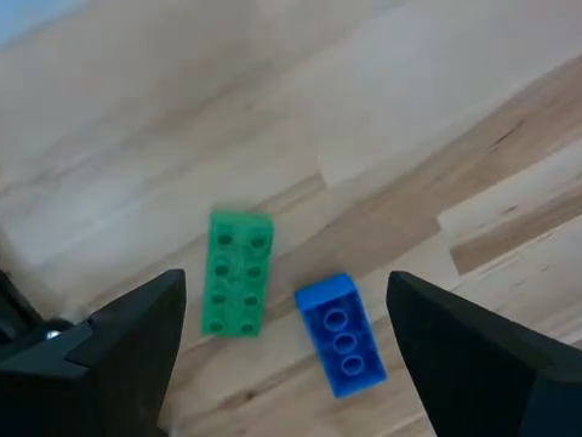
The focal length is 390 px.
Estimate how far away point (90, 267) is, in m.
0.208
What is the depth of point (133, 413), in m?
0.073
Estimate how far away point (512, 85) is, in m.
0.199
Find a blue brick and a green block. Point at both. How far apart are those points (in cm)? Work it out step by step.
Blue brick: pixel (330, 305), depth ~ 20.7 cm
Green block: pixel (240, 230), depth ~ 19.2 cm
Difference across the image ~ 6.1 cm
Depth difference = 20.7 - 19.2 = 1.5 cm
Total distance = sqrt(difference across the image**2 + depth difference**2) = sqrt(6.1**2 + 1.5**2) = 6.3 cm
